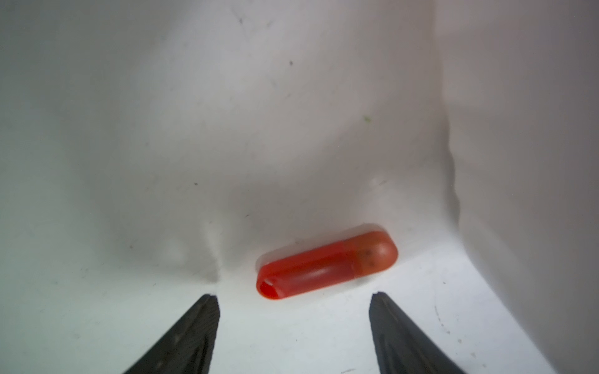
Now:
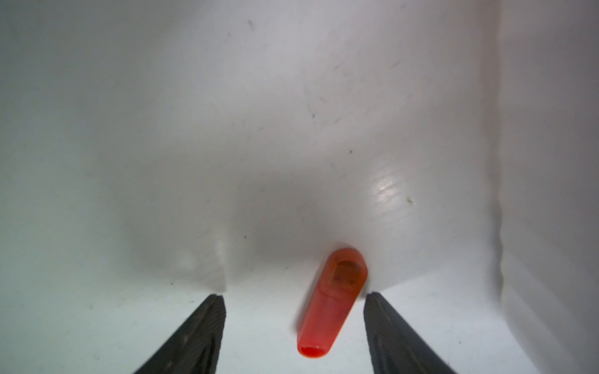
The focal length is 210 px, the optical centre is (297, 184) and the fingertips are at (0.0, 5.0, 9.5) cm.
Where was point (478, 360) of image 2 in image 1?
[466, 300]
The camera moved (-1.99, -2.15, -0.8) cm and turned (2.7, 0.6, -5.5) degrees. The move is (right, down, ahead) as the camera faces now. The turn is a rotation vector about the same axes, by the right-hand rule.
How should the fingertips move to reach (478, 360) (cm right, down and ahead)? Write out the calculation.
Match in image 1: (466, 300)
Lens distortion: small, but non-square pixels can throw off triangulation
Depth by eye ≈ 11.5 cm
Right of the camera ≈ 10.0 cm
Down from the camera ≈ 9.0 cm
From the fingertips = (right, down, depth) − fingertips = (10.0, 9.0, 11.5) − (0.0, 5.0, 9.5) = (10.0, 4.0, 2.0) cm
If I closed now, would that point be between the fingertips? no
